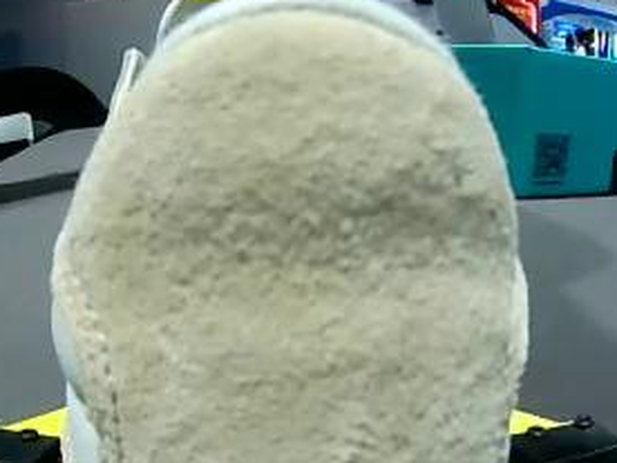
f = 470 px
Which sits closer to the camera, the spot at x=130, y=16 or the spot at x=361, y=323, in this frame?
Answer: Closer: the spot at x=361, y=323
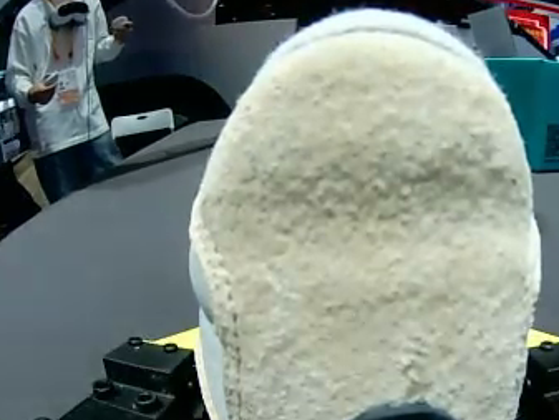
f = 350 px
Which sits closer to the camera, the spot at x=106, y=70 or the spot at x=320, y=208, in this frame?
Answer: Closer: the spot at x=320, y=208
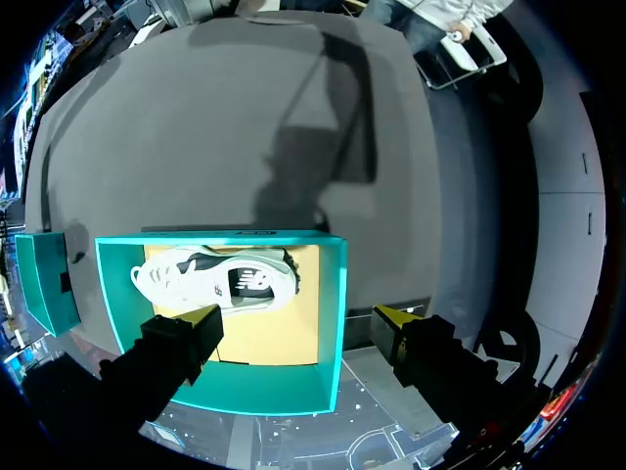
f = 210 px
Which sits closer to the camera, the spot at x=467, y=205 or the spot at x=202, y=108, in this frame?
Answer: Closer: the spot at x=202, y=108
